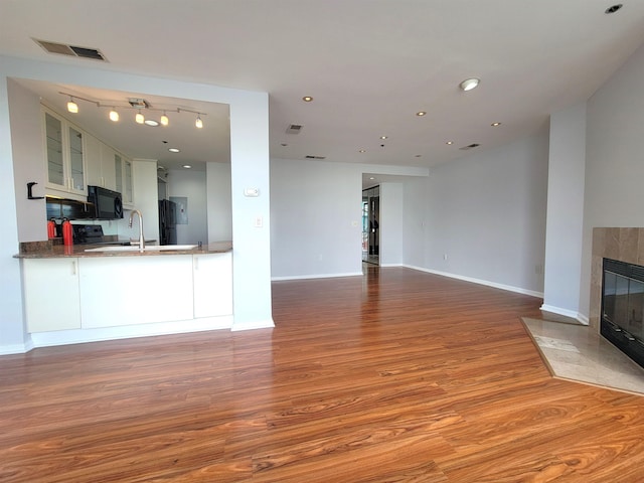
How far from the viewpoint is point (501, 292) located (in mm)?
4867

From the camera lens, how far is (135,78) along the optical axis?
2717 millimetres

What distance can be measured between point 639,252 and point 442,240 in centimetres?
425

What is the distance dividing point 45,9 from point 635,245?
16.1 ft

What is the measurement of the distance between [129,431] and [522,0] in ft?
11.8

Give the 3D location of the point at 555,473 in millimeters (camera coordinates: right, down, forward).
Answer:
(1085, 1076, 1292)

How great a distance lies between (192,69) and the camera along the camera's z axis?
2.64 m

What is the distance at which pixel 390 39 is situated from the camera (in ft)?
7.25

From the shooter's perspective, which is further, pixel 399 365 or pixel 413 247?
pixel 413 247

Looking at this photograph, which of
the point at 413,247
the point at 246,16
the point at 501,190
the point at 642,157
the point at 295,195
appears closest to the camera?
the point at 246,16

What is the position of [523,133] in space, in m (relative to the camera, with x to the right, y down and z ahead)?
(3.24, -1.74, 4.47)

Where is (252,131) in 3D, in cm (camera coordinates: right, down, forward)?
(-77, -121, 305)

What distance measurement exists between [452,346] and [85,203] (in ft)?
16.7

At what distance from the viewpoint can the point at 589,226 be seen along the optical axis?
326 cm

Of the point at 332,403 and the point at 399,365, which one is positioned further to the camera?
the point at 399,365

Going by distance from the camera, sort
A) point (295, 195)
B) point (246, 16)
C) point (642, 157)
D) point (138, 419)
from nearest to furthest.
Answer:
point (138, 419), point (246, 16), point (642, 157), point (295, 195)

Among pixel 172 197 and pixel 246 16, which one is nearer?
pixel 246 16

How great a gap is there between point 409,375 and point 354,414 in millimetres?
649

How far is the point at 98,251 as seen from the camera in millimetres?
2871

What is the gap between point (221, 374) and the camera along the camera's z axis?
218 centimetres

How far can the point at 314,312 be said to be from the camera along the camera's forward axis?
381 centimetres

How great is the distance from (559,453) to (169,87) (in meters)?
4.05

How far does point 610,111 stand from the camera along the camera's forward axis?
2859 mm
